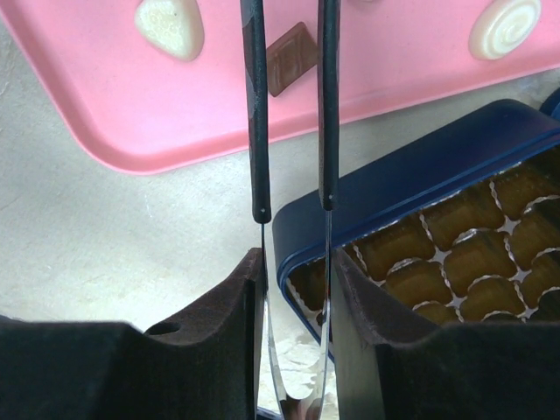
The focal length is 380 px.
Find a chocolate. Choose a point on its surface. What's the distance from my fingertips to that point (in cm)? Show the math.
Where the fingertips would meet: pixel (297, 255), depth ~ 15.0 cm
Chocolate: pixel (293, 50), depth ~ 18.8 cm
Forward = object depth - fingertip depth = 18.8 - 15.0 = 3.8 cm
Right of the fingertips ~ -0.3 cm
Down from the fingertips ~ -9.7 cm
Distance = sqrt(forward**2 + right**2 + down**2) = sqrt(3.8**2 + (-0.3)**2 + (-9.7)**2) = 10.4 cm
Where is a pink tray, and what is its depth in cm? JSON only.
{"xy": [151, 108], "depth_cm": 20.8}
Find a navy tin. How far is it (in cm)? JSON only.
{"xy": [473, 150], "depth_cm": 20.5}
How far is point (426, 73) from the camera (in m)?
0.214
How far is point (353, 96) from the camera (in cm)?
21.7
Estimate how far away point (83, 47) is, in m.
0.188
